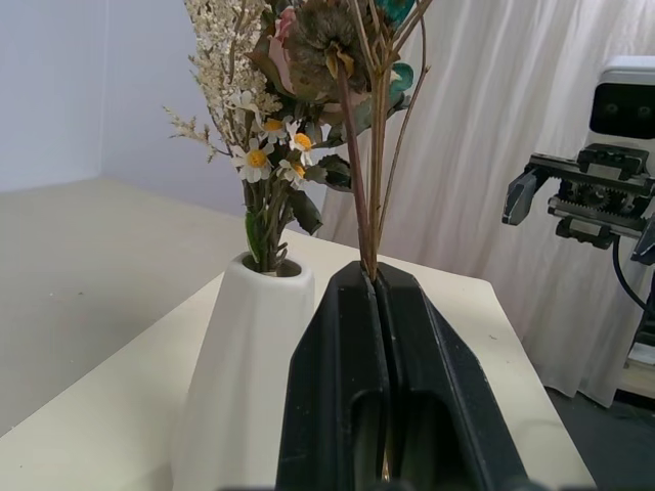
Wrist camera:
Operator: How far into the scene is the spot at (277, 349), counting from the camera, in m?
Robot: roughly 0.204 meters
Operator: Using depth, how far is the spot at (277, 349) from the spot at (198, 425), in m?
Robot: roughly 0.058 meters
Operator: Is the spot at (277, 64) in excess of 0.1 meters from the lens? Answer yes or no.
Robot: yes
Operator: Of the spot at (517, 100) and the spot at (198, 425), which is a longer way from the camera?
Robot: the spot at (517, 100)
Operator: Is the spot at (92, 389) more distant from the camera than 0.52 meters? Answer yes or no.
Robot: no
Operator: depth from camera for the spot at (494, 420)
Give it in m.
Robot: roughly 0.059 meters
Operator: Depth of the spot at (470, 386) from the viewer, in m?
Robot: roughly 0.062 meters
